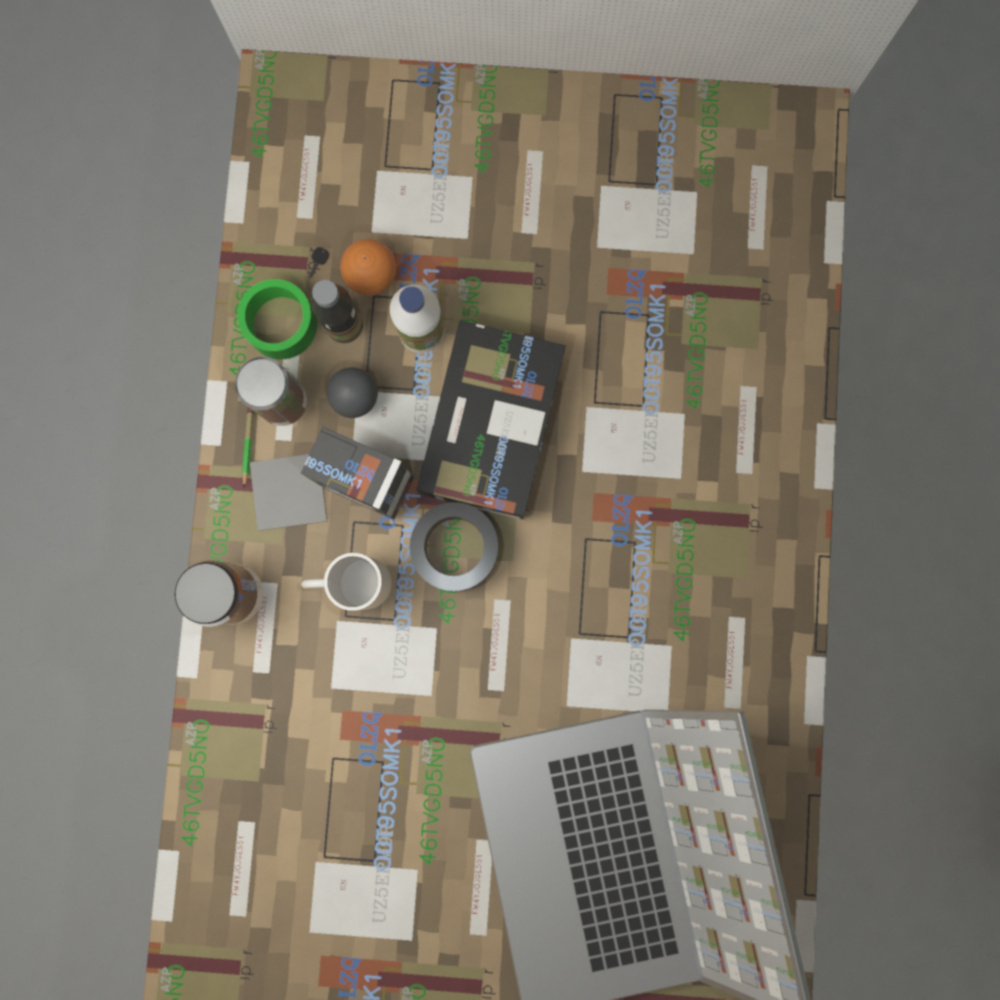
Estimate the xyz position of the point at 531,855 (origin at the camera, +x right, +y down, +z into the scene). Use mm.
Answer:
(40, 450, 1294)

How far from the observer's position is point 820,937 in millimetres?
2142

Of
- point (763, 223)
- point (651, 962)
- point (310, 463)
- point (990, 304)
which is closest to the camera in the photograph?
point (310, 463)

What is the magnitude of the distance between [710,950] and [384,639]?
555 mm

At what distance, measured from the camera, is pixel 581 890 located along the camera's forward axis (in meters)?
1.288

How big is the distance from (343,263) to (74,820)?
148.4 centimetres

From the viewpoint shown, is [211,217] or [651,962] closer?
[651,962]

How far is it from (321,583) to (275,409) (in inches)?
8.73

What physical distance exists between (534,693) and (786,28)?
896 mm

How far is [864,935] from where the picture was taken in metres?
2.142

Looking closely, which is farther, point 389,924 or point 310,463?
point 389,924

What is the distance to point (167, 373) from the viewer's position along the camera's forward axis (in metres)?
2.276

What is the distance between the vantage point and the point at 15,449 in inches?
89.04

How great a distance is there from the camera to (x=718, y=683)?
1.325m

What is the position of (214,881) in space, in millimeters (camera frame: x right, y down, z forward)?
(-365, 487, 1305)

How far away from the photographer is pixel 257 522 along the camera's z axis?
1.345 meters

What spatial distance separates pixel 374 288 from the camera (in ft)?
4.377

